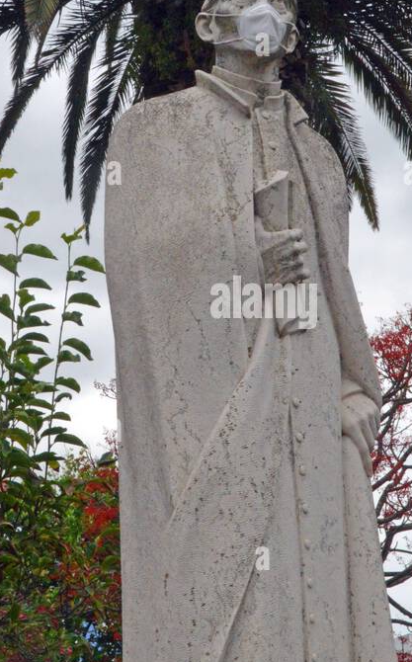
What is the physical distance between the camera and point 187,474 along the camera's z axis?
4696 millimetres

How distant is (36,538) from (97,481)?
12.7ft

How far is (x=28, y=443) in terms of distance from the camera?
980 cm

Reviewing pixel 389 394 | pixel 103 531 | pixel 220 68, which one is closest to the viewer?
pixel 220 68

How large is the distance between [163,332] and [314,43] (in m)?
9.98

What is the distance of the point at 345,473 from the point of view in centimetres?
500

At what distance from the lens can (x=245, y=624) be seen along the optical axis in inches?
176

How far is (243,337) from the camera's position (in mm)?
4886

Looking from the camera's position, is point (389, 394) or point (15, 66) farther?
point (389, 394)

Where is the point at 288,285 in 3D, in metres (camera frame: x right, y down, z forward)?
(0.28, -0.16, 5.05)

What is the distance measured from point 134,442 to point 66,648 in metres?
15.9

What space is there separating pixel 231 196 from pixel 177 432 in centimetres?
86

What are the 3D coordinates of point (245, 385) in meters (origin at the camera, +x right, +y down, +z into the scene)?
(0.13, 0.18, 4.76)

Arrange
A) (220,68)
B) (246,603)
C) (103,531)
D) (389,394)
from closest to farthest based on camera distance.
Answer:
(246,603) → (220,68) → (103,531) → (389,394)

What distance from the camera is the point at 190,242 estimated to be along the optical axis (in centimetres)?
497

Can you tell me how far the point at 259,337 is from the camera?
16.1 ft

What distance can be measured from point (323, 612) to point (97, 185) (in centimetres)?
1226

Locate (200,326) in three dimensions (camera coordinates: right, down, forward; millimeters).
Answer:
(-19, -14, 4876)

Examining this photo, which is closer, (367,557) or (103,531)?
(367,557)

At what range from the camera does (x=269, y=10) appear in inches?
209

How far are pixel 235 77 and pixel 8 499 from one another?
5.09 m

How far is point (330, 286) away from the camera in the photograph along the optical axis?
525cm
